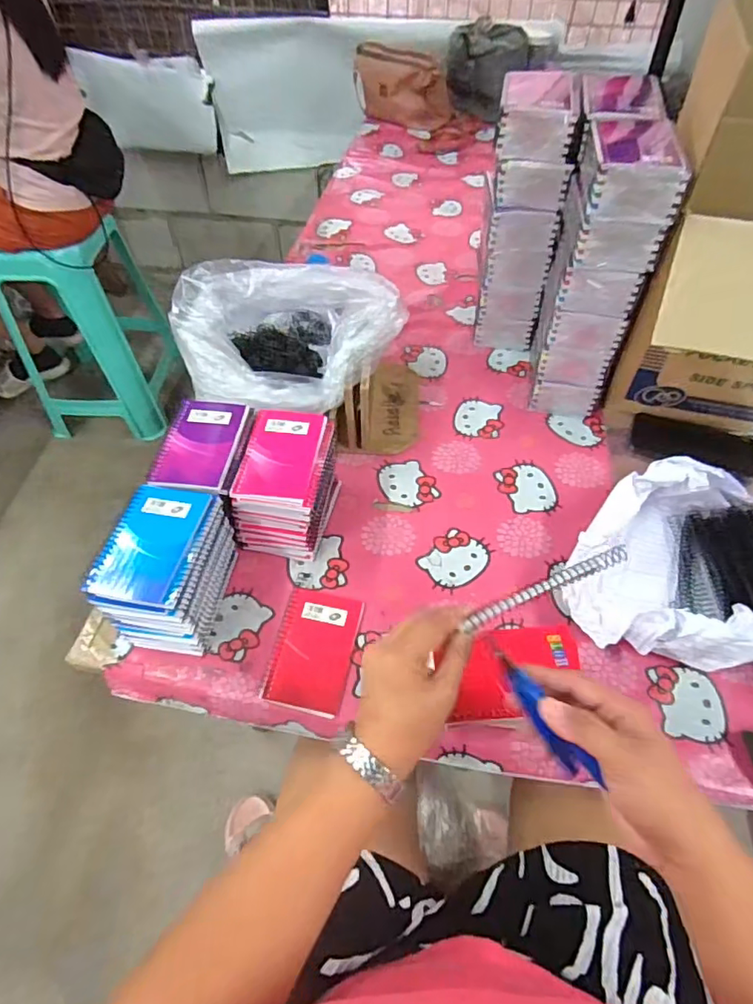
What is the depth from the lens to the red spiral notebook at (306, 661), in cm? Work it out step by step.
Edges: (332, 593), (297, 709)
Real span parallel to the image plane ≈ 13.5 cm
Span in the image = √((332 - 297)² + (709 - 593)²) = 121 px
Focal length ≈ 550 px
Distance from the camera = focal length × real span / span in the image = 550 × 13.5 / 121 = 61.4 cm
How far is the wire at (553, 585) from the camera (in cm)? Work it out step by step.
Edges: (462, 627), (625, 549)
Real span parallel to the image plane ≈ 14.0 cm
Span in the image = √((625 - 462)² + (627 - 549)²) = 181 px
Distance from the camera = focal length × real span / span in the image = 550 × 14.0 / 181 = 42.5 cm
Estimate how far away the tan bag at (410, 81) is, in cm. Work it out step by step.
Edges: (356, 87), (447, 87)
Real span parallel to the image plane ≈ 23.0 cm
Span in the image = 447 - 356 = 91 px
Distance from the camera = focal length × real span / span in the image = 550 × 23.0 / 91 = 139.0 cm
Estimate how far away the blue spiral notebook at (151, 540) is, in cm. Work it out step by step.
Edges: (175, 489), (123, 606)
Real span parallel to the image plane ≈ 13.2 cm
Span in the image = √((175 - 123)² + (606 - 489)²) = 128 px
Distance from the camera = focal length × real span / span in the image = 550 × 13.2 / 128 = 56.7 cm
